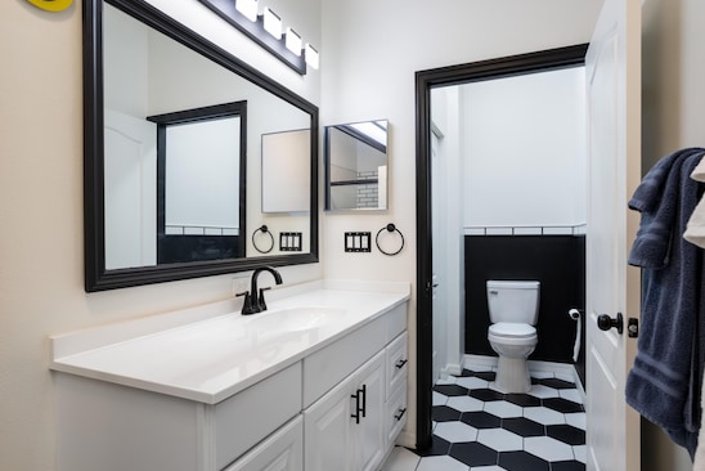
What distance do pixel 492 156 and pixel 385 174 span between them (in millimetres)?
1691

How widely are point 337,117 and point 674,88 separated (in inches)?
61.4

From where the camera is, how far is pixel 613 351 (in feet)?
4.10

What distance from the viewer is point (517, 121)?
134 inches

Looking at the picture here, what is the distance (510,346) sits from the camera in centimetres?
281

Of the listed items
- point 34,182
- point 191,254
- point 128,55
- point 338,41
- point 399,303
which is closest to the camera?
point 34,182

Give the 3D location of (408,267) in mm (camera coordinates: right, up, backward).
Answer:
(302, -171, -2137)

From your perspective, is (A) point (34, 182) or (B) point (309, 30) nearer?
(A) point (34, 182)

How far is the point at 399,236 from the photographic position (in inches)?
85.2

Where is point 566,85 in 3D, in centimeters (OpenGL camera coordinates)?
(174, 122, -327)

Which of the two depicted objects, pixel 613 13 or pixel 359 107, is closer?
pixel 613 13

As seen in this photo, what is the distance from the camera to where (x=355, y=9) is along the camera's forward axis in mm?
2289

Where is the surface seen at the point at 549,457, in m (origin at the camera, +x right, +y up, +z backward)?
(1.01, -1.13, -2.00)

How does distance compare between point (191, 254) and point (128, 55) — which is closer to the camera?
point (128, 55)

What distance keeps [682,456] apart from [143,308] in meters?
1.65

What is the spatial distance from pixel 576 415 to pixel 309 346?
86.9 inches

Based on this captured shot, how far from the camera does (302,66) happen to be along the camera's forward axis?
6.99 feet

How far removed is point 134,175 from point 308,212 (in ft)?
3.49

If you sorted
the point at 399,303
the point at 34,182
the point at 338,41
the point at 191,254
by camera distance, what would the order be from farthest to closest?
the point at 338,41, the point at 399,303, the point at 191,254, the point at 34,182

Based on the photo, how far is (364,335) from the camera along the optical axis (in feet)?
5.15

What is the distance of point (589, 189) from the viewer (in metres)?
1.72

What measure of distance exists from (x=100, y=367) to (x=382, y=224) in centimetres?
153

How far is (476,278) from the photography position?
11.3 ft
